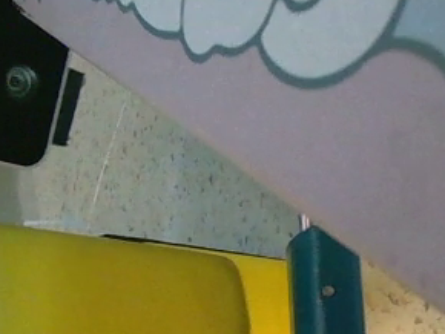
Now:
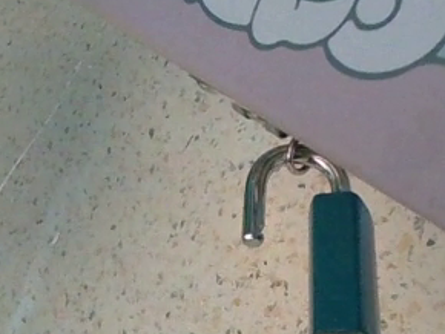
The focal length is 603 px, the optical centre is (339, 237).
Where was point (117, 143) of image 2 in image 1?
[177, 149]
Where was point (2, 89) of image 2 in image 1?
hidden
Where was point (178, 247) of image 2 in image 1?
hidden
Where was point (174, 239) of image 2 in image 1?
hidden
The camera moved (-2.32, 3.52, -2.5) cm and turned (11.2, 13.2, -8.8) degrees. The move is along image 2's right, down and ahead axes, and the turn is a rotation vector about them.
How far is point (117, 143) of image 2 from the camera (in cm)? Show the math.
Match in image 1: (177, 149)
Lens distortion: small
With the camera's turn undone = (177, 149) rotated by (-11.2, -13.2, 8.8) degrees = (27, 228)
Shift in x = 27 - 117 = -90 px
Pixels from centre = 27 - 339 = -312 px
Depth = (focal length * move right - pixels from centre * move ahead) / shift = (603 * (-2.32) - (-312) * (-2.5)) / (-90) = (-1398.96 - 780) / (-90) = -2178.96 / (-90) = 24.2 cm
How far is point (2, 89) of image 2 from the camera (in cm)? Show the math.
Match in image 1: hidden, so can't triangulate
Depth by eye: about 32.9 cm
